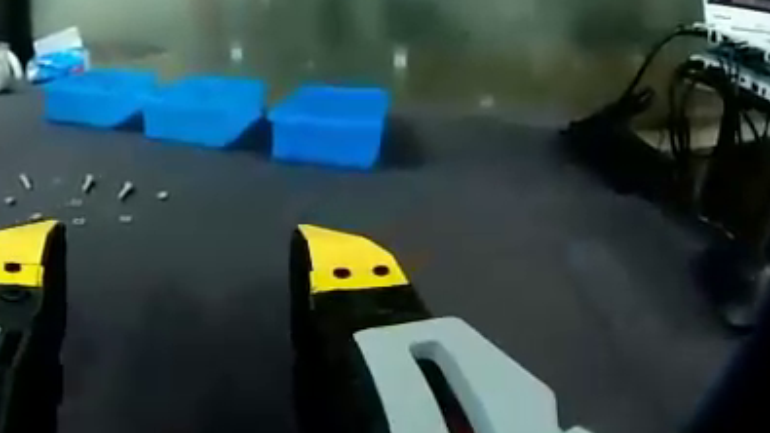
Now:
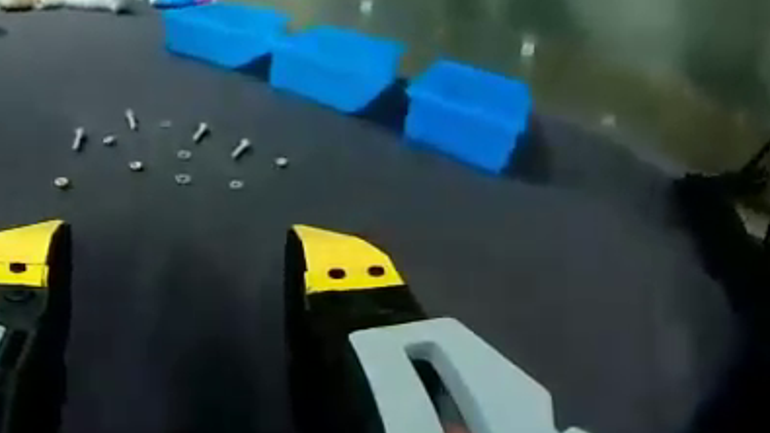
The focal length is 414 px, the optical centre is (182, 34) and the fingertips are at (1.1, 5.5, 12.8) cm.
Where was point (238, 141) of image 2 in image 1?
[122, 185]
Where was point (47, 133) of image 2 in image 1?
out of view
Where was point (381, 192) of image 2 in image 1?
[256, 204]
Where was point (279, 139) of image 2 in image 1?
[158, 179]
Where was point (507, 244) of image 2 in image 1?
[385, 222]
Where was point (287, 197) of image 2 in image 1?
[174, 223]
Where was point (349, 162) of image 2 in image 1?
[223, 186]
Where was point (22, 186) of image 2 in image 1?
out of view
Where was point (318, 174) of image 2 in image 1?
[197, 200]
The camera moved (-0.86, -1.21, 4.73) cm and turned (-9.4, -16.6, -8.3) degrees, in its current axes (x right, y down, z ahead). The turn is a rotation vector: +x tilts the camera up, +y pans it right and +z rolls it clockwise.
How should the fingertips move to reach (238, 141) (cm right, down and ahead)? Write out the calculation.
In image 1: (122, 185)
Lens distortion: too large to triangulate
Estimated depth ≈ 33.4 cm
Right of the camera ≈ 4.7 cm
Down from the camera ≈ 8.9 cm
From the fingertips = (right, down, depth) − fingertips = (4.7, 8.9, 33.4) − (1.1, 5.5, 12.8) = (3.6, 3.4, 20.6) cm
Would the fingertips close on that exact spot? no
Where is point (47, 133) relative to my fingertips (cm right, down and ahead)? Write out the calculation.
In image 1: out of view, so can't triangulate
Estimated depth ≈ 31.6 cm
Right of the camera ≈ -10.9 cm
Down from the camera ≈ 8.0 cm
From the fingertips = (right, down, depth) − fingertips = (-10.9, 8.0, 31.6) − (1.1, 5.5, 12.8) = (-12.0, 2.5, 18.8) cm
Would the fingertips close on that exact spot? no
